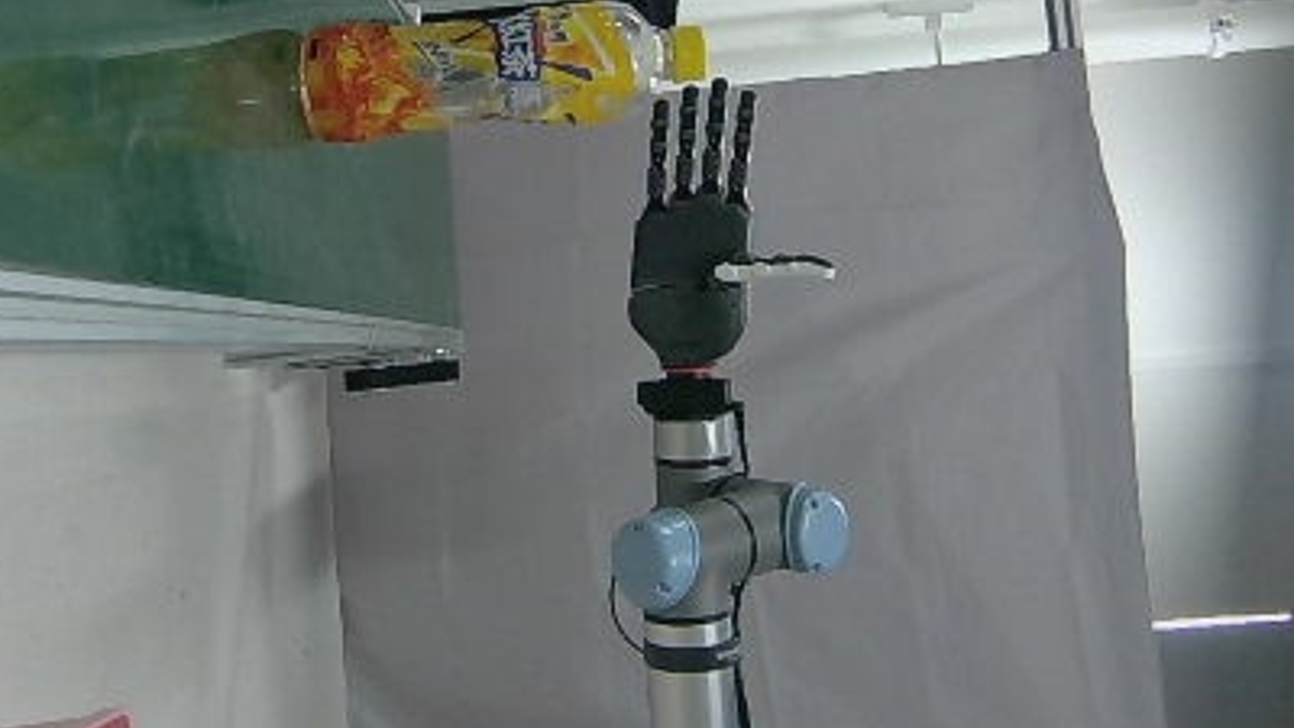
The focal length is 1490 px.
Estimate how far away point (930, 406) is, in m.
1.733
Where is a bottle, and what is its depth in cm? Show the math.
Pixel: (567, 63)
Edges: (499, 18), (507, 117)
Size in pixels = sqrt((507 - 499)**2 + (117 - 18)**2) = 99 px
Physical size ~ 5.9 cm
Distance from the camera = focal length * physical size / size in pixels = 1490 * 5.9 / 99 = 88.8 cm
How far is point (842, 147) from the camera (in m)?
1.767
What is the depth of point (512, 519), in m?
1.745
